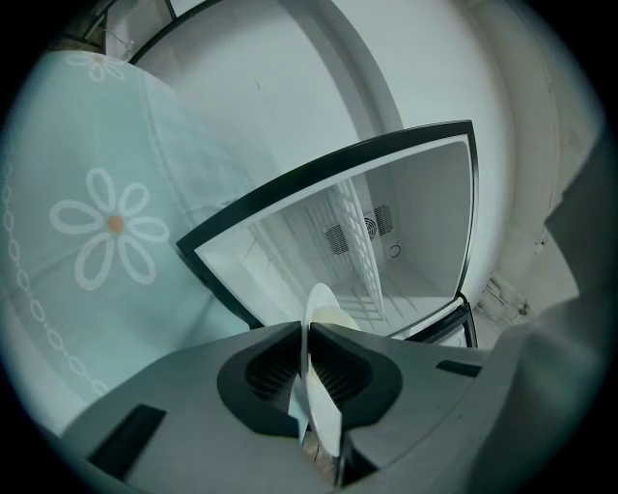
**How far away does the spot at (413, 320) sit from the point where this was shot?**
28.5 centimetres

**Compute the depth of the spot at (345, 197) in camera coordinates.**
22.1 centimetres

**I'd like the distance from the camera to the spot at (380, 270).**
45.0 centimetres

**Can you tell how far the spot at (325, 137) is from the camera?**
56.1 centimetres

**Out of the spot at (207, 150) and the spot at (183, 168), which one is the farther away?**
The spot at (207, 150)

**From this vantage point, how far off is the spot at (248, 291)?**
22.3 centimetres

